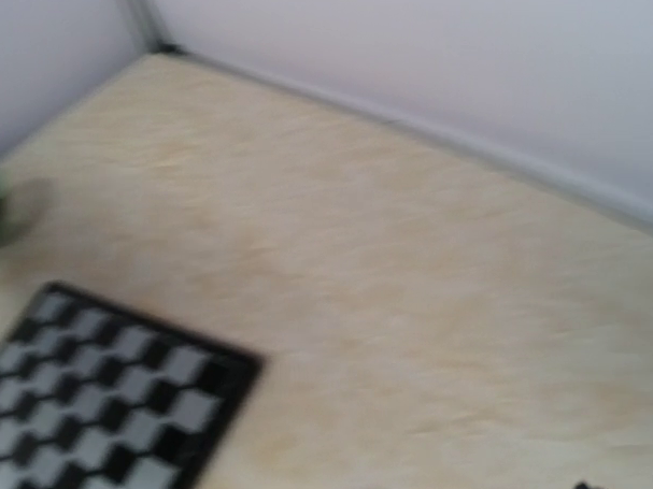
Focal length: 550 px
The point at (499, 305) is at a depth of 44.1 cm.
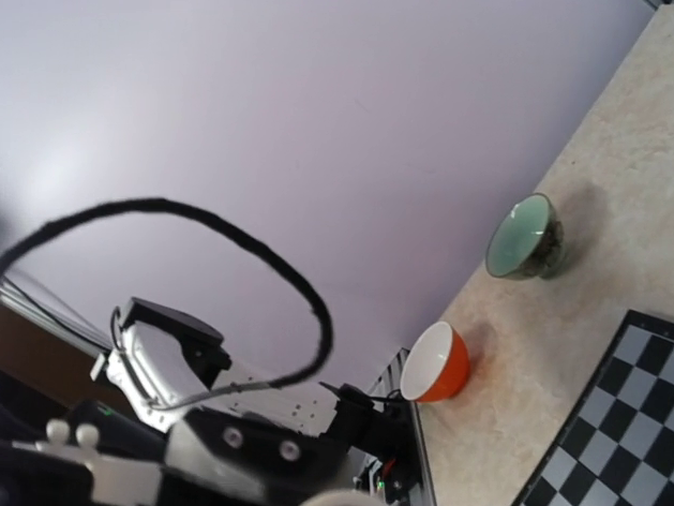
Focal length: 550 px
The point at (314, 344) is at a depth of 97.5 cm.
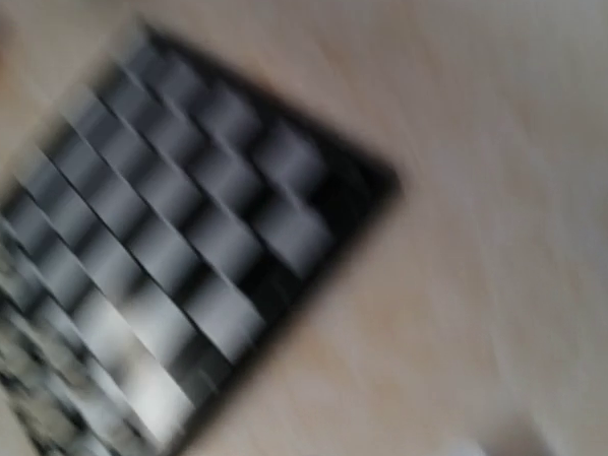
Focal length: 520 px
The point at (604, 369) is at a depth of 23.4 cm.
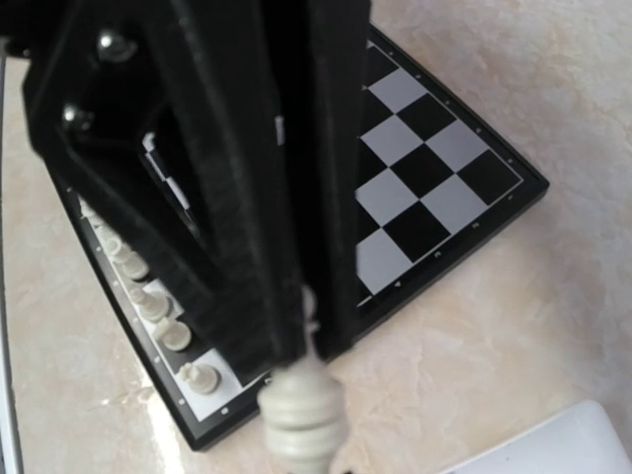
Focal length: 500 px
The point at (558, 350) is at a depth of 28.8 cm.
